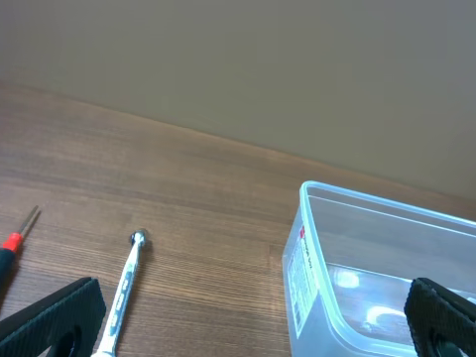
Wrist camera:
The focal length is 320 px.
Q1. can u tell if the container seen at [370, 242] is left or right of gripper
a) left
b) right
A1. b

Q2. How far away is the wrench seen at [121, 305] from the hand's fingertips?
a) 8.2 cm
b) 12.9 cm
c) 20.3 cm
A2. c

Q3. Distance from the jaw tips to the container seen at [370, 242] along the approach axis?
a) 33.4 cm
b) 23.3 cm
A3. b

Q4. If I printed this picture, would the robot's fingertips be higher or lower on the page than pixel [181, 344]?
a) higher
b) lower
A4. a

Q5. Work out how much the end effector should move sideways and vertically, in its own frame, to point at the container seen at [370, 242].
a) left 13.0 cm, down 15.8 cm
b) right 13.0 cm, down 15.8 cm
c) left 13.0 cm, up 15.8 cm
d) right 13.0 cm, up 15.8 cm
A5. b

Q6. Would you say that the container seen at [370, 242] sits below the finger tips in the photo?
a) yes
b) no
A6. b

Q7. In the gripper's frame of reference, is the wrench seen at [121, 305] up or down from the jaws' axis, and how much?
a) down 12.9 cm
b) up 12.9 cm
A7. a

